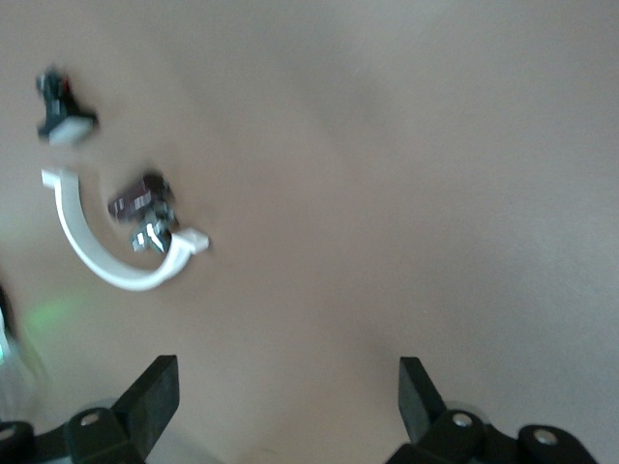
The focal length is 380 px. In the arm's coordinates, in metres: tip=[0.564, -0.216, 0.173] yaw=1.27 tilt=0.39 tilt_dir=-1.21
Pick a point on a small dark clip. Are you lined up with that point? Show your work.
Small dark clip: pixel (145, 197)
Where the gripper would land: (362, 246)
Offset right in the picture: about -0.204 m
Offset up in the picture: about 0.036 m
Picture right, in the arm's axes = (cos(yaw), sin(yaw)) = (cos(1.27), sin(1.27)) = (0.296, 0.955)
Picture up, in the arm's axes = (-sin(yaw), cos(yaw)) = (-0.955, 0.296)
Move = offset right * picture right + offset up * picture up = -0.204 * (0.296, 0.955) + 0.036 * (-0.955, 0.296) = (-0.095, -0.184) m
Goal = tip + move = (0.564, -0.216) + (-0.095, -0.184) = (0.469, -0.400) m
Distance to move = sqrt((-0.095)^2 + (-0.184)^2) = 0.207 m
Lined up (within 0.02 m)? 0.207 >= 0.02, so no
